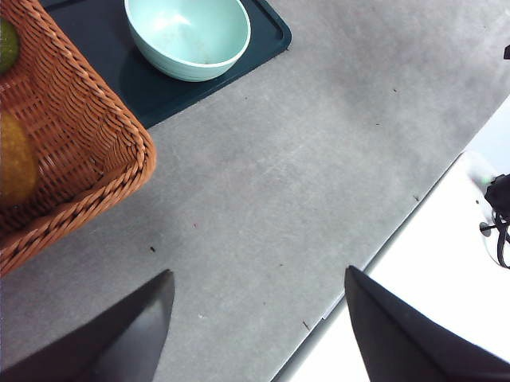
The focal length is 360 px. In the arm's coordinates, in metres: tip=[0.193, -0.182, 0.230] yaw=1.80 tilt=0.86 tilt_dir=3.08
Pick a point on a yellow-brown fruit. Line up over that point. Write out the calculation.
Yellow-brown fruit: at (7, 44)
Spot straight below the gripper: (185, 332)
Error right in the image ≈ -0.165 m
Error up in the image ≈ 0.201 m
Image right, in the arm's axes = (cos(yaw), sin(yaw)) = (cos(1.80), sin(1.80)) = (-0.227, 0.974)
Image up, in the arm's axes = (-sin(yaw), cos(yaw)) = (-0.974, -0.227)
Move = error right × image right + error up × image up = -0.165 × (-0.227, 0.974) + 0.201 × (-0.974, -0.227) = (-0.158, -0.206) m
Goal = tip + move = (0.193, -0.182) + (-0.158, -0.206) = (0.035, -0.388) m
Distance to move = √((-0.158)² + (-0.206)²) = 0.260 m
Lined up before the move (within 0.02 m)? 0.260 ≥ 0.02, so no
